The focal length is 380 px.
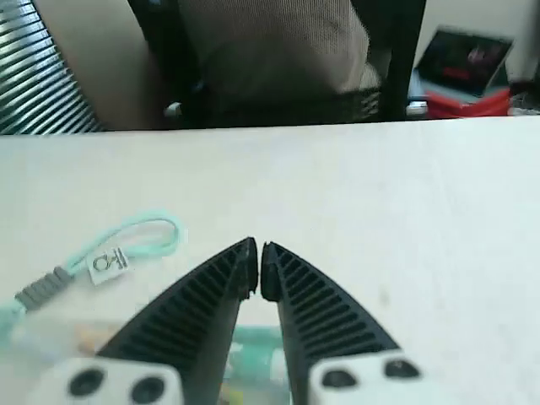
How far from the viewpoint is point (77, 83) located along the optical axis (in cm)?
97.7

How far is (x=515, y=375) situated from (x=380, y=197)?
0.619ft

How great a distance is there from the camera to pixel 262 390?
0.21 metres

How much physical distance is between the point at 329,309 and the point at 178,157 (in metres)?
0.40

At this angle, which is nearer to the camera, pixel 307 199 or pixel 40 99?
pixel 307 199

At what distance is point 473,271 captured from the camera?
279 mm

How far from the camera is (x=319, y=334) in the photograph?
0.09 m

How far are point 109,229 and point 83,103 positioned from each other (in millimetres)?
794

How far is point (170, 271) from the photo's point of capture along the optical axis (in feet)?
0.99

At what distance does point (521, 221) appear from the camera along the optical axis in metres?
0.32

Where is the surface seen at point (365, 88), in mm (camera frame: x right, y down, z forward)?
(146, -193, 641)

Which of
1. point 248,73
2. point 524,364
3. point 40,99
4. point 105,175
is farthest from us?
point 40,99

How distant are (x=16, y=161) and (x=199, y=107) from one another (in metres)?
0.34

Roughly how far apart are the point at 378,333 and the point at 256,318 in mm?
177

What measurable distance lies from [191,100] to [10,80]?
0.41 meters

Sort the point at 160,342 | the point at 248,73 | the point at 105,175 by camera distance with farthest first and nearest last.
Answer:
the point at 248,73 → the point at 105,175 → the point at 160,342

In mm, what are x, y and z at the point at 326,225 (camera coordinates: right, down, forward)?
(42, 20, 336)

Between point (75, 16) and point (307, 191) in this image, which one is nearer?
point (307, 191)

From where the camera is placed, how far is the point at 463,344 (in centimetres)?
23.0

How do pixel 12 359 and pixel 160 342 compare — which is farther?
pixel 12 359

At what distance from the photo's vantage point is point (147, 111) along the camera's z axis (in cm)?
122.8

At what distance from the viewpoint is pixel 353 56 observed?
600 mm

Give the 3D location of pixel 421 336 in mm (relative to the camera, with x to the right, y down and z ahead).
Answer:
(88, 83, 237)
